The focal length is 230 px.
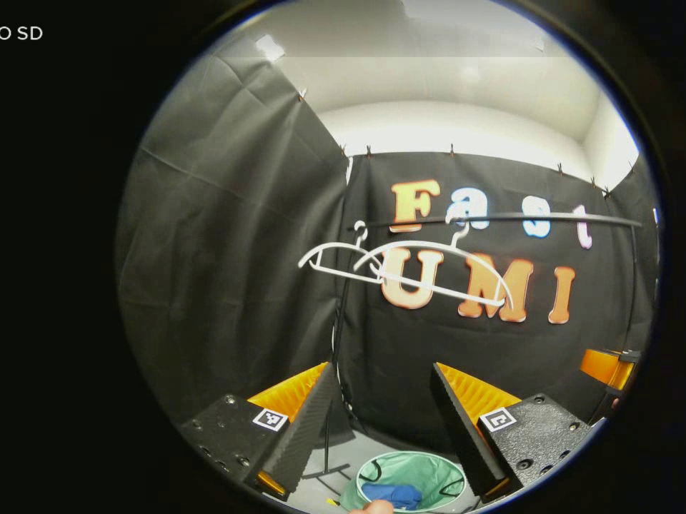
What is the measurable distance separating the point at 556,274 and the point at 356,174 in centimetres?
122.9

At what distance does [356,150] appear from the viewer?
134.8 centimetres

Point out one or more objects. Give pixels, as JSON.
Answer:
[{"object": "green laundry hamper", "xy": [423, 467]}, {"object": "black rail", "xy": [500, 218]}, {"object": "blue garment", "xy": [392, 495]}]

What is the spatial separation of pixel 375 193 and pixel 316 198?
339 mm

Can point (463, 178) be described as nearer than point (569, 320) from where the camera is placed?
No

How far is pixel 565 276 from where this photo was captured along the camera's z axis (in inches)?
25.91

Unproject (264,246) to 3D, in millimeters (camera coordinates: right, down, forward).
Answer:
(-300, -44, 832)

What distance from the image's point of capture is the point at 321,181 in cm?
107.6

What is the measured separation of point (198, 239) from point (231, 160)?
30.0cm

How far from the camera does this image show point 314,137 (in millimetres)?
953

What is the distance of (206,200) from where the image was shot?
1.903 ft

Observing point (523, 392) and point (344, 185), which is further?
point (344, 185)

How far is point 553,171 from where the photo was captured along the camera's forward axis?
2.394 feet

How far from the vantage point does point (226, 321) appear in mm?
685

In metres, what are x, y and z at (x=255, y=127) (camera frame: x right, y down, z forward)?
(-0.344, -0.521, 0.656)

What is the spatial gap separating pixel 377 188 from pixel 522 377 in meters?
1.363

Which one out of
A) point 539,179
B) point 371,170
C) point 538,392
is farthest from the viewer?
point 371,170

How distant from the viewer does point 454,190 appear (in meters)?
0.990
